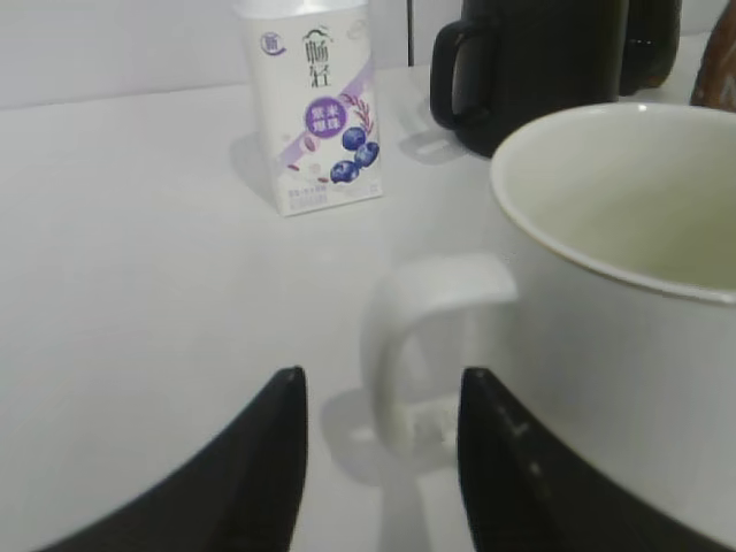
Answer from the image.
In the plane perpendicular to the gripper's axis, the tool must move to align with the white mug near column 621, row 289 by 0.043 m to the right and 0.031 m up.
